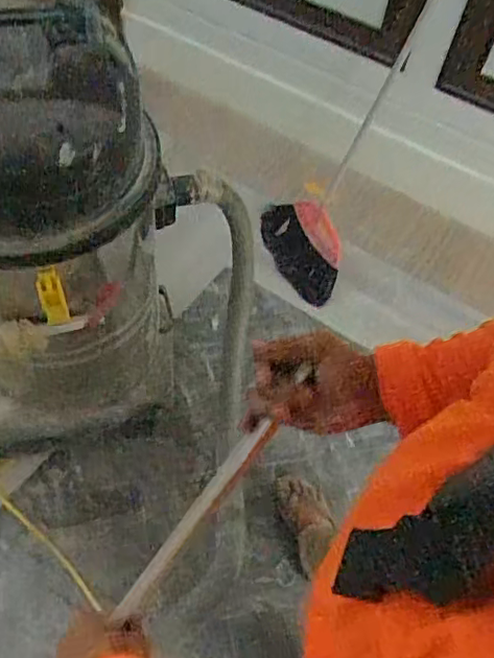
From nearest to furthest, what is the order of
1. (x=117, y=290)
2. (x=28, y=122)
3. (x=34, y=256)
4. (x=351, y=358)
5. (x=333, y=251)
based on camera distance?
(x=351, y=358), (x=28, y=122), (x=34, y=256), (x=117, y=290), (x=333, y=251)

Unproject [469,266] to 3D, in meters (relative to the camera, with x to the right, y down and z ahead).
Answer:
(0.693, -0.196, 1.970)

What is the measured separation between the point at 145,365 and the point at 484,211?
1.143 m

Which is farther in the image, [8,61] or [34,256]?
[34,256]

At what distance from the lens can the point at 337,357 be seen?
1.889 feet

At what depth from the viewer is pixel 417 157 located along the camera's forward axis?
1843 mm

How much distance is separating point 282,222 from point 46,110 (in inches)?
41.78

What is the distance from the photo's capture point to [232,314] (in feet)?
5.716

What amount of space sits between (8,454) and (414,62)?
141.9 cm

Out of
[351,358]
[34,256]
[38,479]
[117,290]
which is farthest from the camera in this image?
[38,479]

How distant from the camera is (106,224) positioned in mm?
997

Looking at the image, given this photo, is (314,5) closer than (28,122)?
No

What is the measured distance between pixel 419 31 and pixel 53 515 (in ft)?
4.921

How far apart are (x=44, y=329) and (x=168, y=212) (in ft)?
1.098

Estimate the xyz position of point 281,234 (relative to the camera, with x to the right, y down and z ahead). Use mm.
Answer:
(101, -277, 1821)

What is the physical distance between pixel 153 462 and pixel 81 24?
1.031m

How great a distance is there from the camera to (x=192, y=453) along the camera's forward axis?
5.218 ft

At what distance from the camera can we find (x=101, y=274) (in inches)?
41.51

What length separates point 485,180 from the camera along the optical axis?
1900 millimetres

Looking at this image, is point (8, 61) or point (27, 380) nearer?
point (8, 61)

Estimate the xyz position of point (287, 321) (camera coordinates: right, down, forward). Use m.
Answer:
(0.119, -0.024, 1.849)

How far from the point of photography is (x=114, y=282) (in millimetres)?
1080

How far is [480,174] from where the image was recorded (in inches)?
74.56
